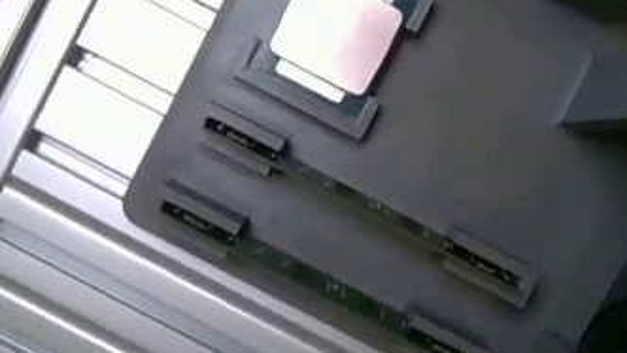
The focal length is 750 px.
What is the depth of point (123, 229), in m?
0.31
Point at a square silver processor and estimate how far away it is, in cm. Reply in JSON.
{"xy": [337, 33], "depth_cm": 28.7}
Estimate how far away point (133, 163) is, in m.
0.31
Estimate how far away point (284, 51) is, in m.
0.29
